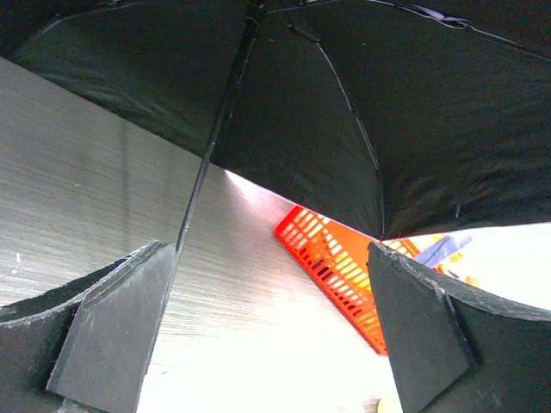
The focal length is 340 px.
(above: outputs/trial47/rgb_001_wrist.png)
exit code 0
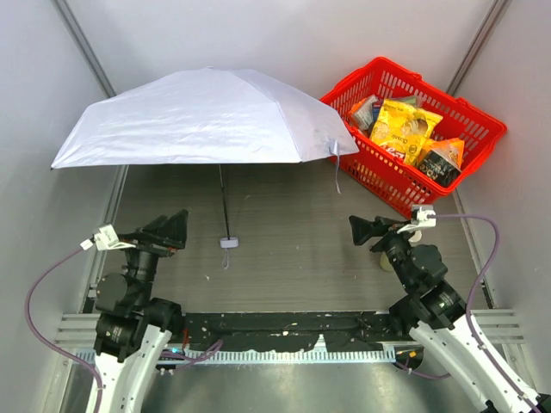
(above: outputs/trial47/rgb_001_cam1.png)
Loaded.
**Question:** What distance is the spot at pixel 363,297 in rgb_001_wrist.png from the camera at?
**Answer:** approx. 72 centimetres

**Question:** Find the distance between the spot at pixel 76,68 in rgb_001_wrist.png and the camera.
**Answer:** approx. 59 centimetres

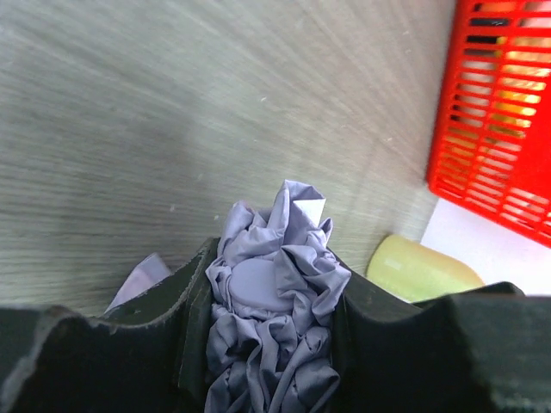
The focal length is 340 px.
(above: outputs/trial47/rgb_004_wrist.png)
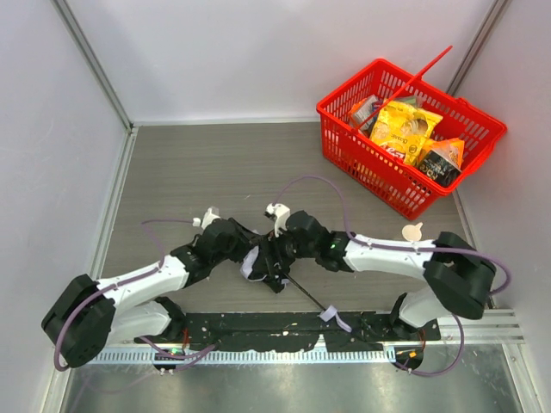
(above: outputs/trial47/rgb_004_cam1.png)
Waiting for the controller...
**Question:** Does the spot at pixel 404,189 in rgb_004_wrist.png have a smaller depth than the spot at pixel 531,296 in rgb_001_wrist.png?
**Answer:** yes

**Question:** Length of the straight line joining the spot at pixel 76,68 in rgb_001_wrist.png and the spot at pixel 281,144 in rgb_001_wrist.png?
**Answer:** approx. 40 centimetres

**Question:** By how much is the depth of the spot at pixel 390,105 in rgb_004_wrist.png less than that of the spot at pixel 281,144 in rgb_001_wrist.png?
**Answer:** 35 centimetres

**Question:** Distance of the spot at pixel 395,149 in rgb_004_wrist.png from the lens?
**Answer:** approx. 40 centimetres

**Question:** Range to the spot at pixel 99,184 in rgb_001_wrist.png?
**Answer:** approx. 50 centimetres

